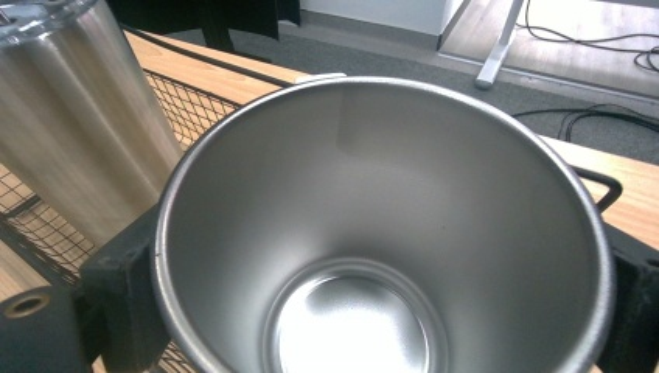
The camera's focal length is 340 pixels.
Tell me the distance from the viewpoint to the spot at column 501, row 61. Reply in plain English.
I'd say 148.6 centimeters.
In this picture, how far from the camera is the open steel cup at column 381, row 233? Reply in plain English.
It's roughly 11.4 centimeters from the lens.
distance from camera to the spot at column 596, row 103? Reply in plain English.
Approximately 136.9 centimeters.
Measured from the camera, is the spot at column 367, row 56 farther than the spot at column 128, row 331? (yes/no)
Yes
